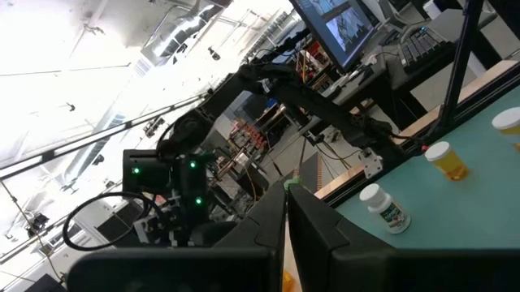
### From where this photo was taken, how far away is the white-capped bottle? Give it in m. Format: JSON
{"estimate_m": 0.482}

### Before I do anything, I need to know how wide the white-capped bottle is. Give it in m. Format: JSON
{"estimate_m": 0.040}

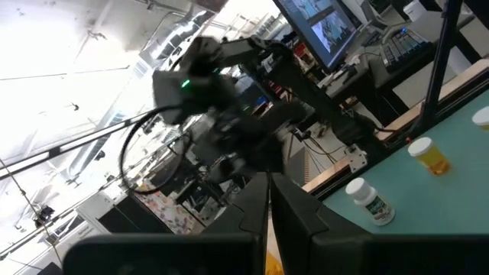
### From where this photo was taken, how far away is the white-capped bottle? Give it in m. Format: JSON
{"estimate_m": 0.478}

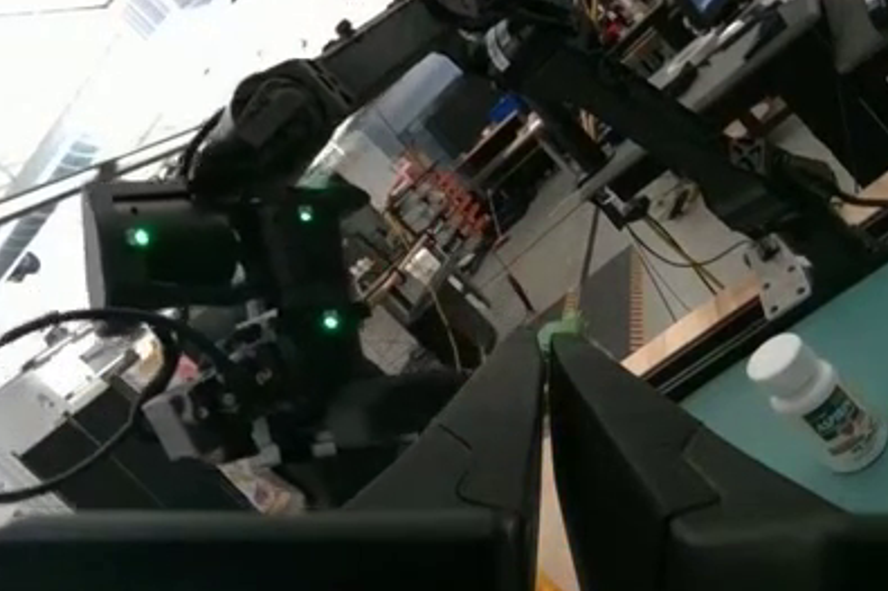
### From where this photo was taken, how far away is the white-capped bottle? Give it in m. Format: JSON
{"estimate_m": 0.483}

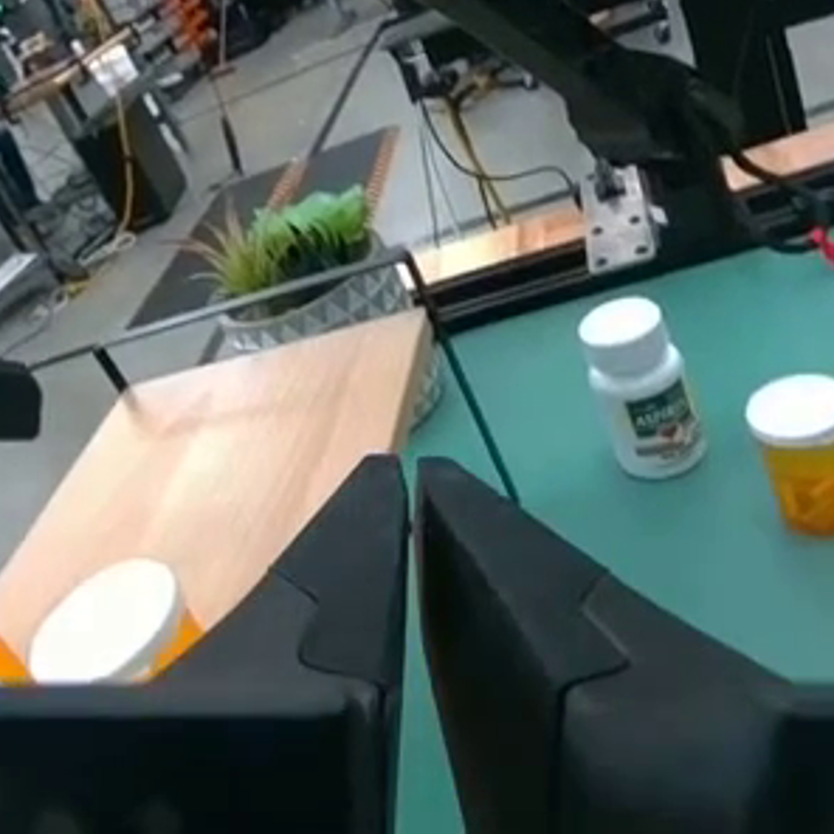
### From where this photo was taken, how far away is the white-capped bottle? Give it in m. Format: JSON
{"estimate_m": 0.478}

